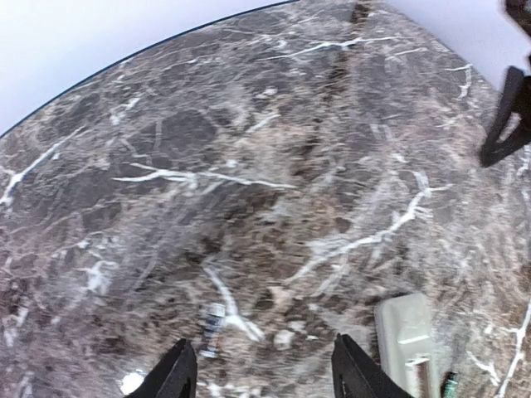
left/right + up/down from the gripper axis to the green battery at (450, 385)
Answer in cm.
right: 17.3 and down: 14.0
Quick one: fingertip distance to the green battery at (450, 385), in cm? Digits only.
22.5
